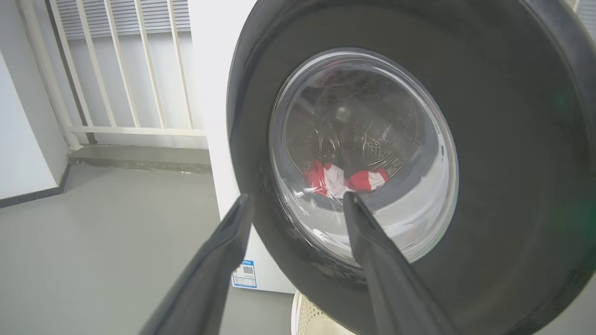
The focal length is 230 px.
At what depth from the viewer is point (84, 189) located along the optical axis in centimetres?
131.7

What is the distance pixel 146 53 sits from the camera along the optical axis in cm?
118.9

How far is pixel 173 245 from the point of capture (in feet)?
2.881

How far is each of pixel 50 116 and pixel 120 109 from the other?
40.7cm

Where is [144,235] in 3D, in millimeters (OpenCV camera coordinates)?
(-632, 233, 927)

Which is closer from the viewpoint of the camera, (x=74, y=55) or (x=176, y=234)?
(x=176, y=234)

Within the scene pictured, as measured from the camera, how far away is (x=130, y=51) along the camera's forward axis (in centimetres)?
123.1

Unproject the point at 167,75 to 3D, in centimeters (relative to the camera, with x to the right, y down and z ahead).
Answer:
(-73.4, -59.6, 127.0)

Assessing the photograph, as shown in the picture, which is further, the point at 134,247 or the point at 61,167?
the point at 61,167

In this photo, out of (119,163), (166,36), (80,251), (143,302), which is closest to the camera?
(143,302)

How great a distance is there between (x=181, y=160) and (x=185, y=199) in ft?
1.316

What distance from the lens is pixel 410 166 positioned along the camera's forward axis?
483 mm

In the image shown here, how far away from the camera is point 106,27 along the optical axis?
1176mm

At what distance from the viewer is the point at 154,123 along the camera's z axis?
1.411 metres

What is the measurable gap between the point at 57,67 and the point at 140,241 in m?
1.313

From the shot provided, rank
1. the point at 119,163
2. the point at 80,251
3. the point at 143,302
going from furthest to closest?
the point at 119,163
the point at 80,251
the point at 143,302

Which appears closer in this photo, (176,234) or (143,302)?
(143,302)

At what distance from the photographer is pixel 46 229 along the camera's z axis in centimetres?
96.4

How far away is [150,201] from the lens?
1.183m

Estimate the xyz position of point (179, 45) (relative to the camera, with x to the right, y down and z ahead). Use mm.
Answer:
(-625, -718, 1189)

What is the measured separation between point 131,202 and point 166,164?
386 mm

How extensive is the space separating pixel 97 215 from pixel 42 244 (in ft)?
0.745

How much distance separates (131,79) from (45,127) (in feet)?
1.827
